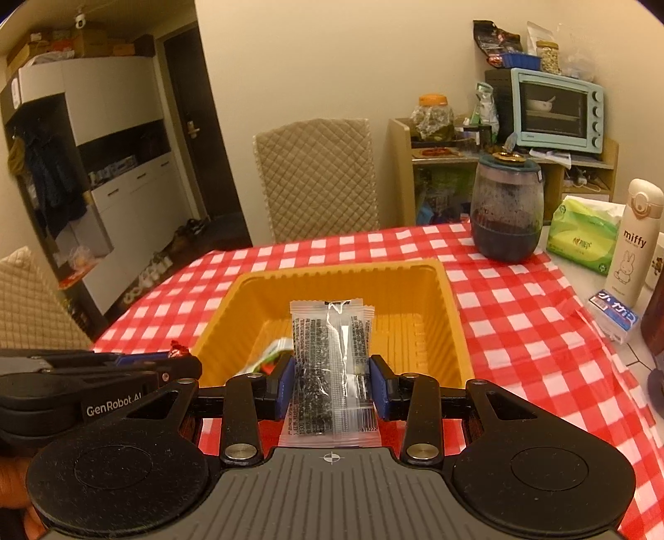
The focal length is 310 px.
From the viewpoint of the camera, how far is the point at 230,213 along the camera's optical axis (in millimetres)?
3110

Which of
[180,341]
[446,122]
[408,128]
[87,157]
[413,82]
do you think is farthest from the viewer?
[87,157]

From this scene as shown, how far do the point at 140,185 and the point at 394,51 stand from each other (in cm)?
219.8

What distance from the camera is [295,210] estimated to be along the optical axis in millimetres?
1140

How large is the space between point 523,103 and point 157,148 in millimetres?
2950

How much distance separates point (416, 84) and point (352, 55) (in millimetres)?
285

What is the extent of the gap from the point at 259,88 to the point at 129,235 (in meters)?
1.657

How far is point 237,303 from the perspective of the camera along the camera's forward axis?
382mm

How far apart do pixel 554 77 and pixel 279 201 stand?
1149 millimetres

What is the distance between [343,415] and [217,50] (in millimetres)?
1473

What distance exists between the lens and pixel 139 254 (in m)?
2.170

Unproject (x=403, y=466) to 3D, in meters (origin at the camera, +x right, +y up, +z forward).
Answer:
(0.015, -0.036, 0.054)

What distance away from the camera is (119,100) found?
1.767 meters

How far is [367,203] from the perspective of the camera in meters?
1.121

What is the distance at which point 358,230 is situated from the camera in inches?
46.05

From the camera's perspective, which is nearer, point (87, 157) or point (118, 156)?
point (87, 157)

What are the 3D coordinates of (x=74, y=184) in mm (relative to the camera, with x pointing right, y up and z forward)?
(-1786, 712, 1513)

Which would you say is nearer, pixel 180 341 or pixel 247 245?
pixel 180 341

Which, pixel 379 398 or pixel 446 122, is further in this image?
pixel 446 122

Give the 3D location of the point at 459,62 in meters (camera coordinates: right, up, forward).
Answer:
(0.529, 0.929, 0.955)

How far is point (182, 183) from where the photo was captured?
2.758 m

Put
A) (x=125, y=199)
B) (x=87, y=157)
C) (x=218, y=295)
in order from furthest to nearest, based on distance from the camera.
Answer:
1. (x=125, y=199)
2. (x=87, y=157)
3. (x=218, y=295)

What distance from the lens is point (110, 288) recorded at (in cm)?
183.8
